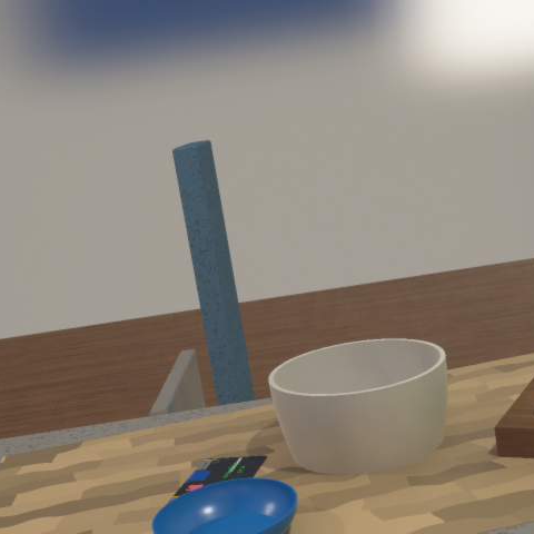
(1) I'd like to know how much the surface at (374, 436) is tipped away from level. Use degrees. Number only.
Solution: 82
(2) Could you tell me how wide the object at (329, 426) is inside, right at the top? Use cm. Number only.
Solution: 13
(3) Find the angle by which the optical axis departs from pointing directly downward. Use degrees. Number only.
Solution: 80
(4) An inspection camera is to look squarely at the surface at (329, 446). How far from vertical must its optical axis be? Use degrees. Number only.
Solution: 81
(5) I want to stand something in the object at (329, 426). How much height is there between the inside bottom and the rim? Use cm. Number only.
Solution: 6
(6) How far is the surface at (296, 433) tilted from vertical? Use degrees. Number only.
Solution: 8
